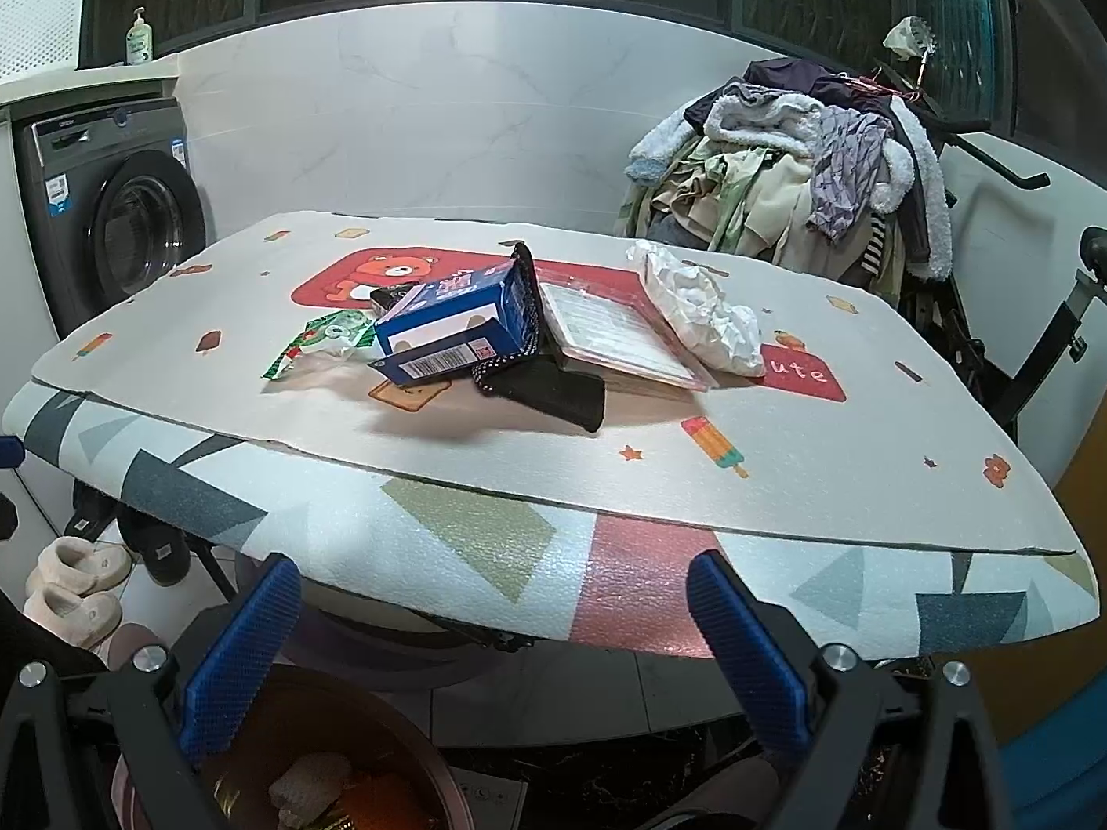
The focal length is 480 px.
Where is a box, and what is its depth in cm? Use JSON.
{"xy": [462, 319], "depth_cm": 25.2}
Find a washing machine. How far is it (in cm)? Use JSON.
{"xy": [113, 213], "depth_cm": 80.6}
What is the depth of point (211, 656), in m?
0.068
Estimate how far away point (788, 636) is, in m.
0.072
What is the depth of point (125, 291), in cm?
90.1
